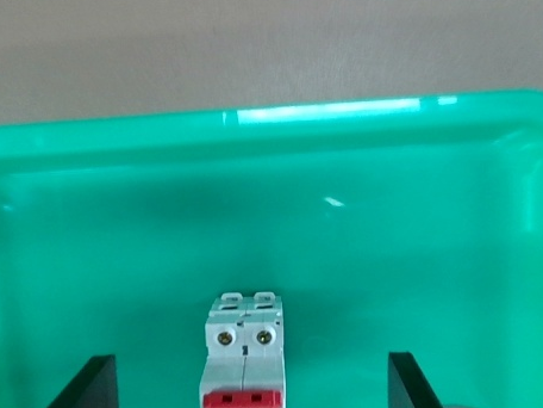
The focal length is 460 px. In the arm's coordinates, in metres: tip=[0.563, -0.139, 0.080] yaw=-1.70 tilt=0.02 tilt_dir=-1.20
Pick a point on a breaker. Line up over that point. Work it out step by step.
Breaker: at (247, 382)
Going straight down, the gripper lands at: (257, 304)
Gap right in the picture ≈ -0.003 m
Gap up in the picture ≈ -0.021 m
Picture right, in the arm's axes = (cos(yaw), sin(yaw)) = (cos(-1.70), sin(-1.70)) = (-0.129, -0.992)
Picture up, in the arm's axes = (-sin(yaw), cos(yaw)) = (0.992, -0.129)
Move = gap right * picture right + gap up * picture up = -0.003 * (-0.129, -0.992) + (-0.021) * (0.992, -0.129) = (-0.020, 0.006) m
Target = tip + move = (0.563, -0.139) + (-0.020, 0.006) = (0.543, -0.133) m
Length of the move = sqrt((-0.020)^2 + 0.006^2) = 0.021 m
Lined up before moving (within 0.02 m)? 0.021 >= 0.02, so no
